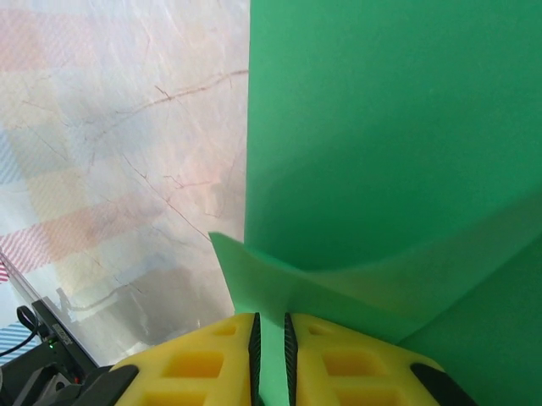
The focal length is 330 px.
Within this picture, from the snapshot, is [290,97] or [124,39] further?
[124,39]

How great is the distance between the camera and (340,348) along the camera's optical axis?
0.226 feet

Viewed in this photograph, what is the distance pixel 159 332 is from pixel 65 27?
0.149 meters

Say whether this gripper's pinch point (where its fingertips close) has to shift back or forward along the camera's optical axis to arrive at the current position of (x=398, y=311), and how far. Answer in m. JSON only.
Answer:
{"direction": "back", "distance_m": 0.021}

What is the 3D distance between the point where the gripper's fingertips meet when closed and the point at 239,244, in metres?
0.027

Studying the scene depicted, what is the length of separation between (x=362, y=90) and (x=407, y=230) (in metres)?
0.028

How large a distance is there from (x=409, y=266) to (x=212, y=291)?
3.11 inches

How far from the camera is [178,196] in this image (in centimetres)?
11.8

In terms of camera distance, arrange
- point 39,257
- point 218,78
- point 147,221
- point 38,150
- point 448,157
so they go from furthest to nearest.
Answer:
point 39,257 > point 38,150 > point 147,221 > point 218,78 > point 448,157

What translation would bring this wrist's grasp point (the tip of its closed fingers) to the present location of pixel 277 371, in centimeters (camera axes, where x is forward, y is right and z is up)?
(1.6, 0.2, -2.0)

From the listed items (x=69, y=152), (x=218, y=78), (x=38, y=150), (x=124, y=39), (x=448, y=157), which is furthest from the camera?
(x=38, y=150)

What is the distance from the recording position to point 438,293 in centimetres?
6.5

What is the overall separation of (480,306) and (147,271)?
0.458 ft

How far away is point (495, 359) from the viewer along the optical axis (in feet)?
0.205

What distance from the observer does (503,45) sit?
1.83 inches

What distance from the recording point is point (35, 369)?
0.349 meters

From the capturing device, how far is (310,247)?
0.271 feet

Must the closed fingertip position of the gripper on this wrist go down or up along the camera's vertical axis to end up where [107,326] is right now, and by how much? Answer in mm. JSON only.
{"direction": "down", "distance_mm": 58}

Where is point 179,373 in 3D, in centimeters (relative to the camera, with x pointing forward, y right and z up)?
(7.2, -1.9, -3.7)

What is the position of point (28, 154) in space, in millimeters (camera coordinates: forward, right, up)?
(231, -167, 35)

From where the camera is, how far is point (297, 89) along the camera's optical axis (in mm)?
71

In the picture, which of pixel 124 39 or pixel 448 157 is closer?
pixel 448 157

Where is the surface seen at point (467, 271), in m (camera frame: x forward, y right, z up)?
(0.060, 0.037, -0.012)

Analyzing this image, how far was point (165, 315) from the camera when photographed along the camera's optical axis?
0.165 meters

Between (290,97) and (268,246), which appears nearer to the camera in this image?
(290,97)

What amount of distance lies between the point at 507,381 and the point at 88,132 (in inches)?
6.61

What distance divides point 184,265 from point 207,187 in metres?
0.043
